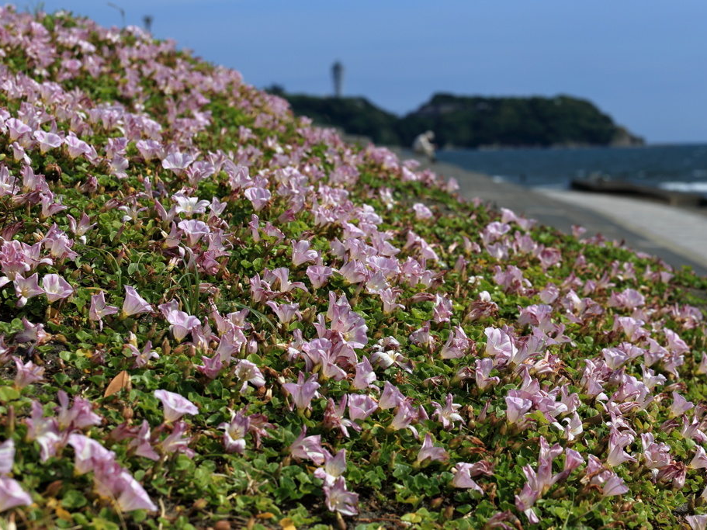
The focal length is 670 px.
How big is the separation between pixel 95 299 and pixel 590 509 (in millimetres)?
2408

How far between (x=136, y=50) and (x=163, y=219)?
16.7ft

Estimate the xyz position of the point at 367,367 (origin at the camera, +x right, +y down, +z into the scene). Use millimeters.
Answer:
(64, 467, 3048)

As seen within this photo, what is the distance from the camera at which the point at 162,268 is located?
367cm

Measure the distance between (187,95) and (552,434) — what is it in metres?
5.89

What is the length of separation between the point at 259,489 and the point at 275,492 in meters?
0.07

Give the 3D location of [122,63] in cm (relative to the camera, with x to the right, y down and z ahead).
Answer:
(-260, -227, 758)

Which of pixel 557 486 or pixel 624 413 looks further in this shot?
pixel 624 413

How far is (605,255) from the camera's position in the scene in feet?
22.7

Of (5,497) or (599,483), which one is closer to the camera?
(5,497)

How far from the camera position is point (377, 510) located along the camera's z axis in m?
2.73

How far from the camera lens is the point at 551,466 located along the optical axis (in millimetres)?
2878

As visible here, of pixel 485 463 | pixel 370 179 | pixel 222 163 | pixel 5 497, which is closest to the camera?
pixel 5 497

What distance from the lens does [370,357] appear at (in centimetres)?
334

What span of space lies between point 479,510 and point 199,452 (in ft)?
3.83

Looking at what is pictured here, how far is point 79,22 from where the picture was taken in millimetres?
8857

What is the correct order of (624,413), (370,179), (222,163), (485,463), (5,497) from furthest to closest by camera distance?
(370,179) > (222,163) > (624,413) > (485,463) > (5,497)

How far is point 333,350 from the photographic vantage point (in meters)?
3.08

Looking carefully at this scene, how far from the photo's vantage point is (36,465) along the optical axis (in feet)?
7.66

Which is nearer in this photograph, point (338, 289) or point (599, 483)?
point (599, 483)

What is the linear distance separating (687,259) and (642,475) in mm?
7912

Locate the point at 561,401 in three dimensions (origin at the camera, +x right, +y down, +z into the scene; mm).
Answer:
(1034, 679, 3302)

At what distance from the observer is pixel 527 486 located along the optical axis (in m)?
2.76
